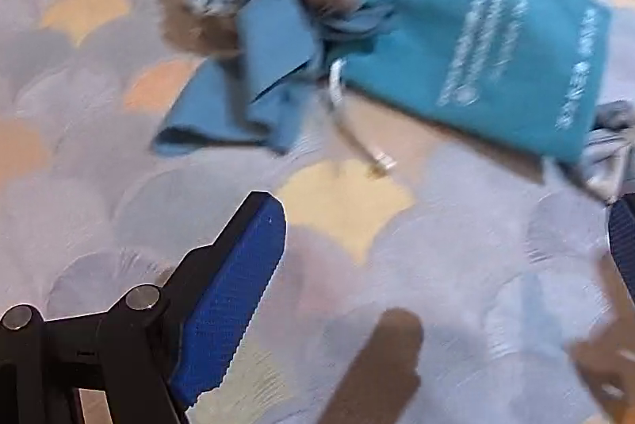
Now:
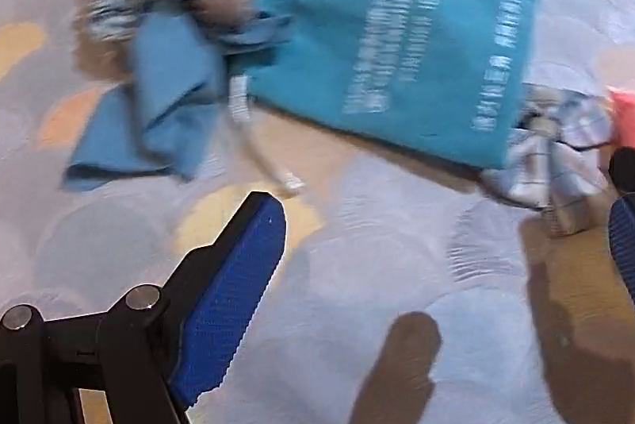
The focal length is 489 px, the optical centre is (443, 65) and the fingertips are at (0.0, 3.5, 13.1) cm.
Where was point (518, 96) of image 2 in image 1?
[596, 103]
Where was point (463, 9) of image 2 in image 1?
[550, 20]
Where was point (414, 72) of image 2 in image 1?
[503, 72]
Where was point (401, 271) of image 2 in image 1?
[482, 250]
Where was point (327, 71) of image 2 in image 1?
[421, 64]
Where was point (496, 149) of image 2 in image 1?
[575, 147]
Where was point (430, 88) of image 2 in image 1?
[519, 88]
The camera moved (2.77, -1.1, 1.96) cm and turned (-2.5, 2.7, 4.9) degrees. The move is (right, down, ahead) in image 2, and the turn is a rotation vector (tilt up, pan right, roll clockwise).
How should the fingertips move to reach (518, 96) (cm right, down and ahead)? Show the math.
Match in image 1: (596, 103)
Lens distortion: too large to triangulate
Depth by eye ≈ 19.1 cm
Right of the camera = (x − centre x) × depth ÷ focal length = (518 − 443) × 19.1 ÷ 489 = 2.9 cm
Down from the camera = (y − centre y) × depth ÷ focal length = (96 − 65) × 19.1 ÷ 489 = 1.2 cm
From the fingertips = (right, down, depth) − fingertips = (2.9, 1.2, 19.1) − (0.0, 3.5, 13.1) = (2.9, -2.3, 6.0) cm
Between the fingers? no
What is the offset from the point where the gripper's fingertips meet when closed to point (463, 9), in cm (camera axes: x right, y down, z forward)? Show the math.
Match in image 1: (550, 20)
Lens distortion: small
With the camera's turn undone = (550, 20) rotated by (2.5, -2.7, -4.9) degrees = (521, -9)
Parallax in x = 521 − 463 = 58 px
Pixels from centre = 521 − 443 = 78 px
Depth = (focal length × move right − pixels from centre × move ahead) ÷ parallax = (489 × 2.77 − 78 × 1.96) ÷ 58 = (1354.53 − 152.88) ÷ 58 = 1201.65 ÷ 58 = 20.7 cm
Right of the camera = (x − centre x) × depth ÷ focal length = (463 − 443) × 20.7 ÷ 489 = 0.8 cm
Down from the camera = (y − centre y) × depth ÷ focal length = (9 − 65) × 20.7 ÷ 489 = -2.4 cm
From the fingertips = (right, down, depth) − fingertips = (0.8, -2.4, 20.7) − (0.0, 3.5, 13.1) = (0.8, -5.9, 7.6) cm
Between the fingers? no
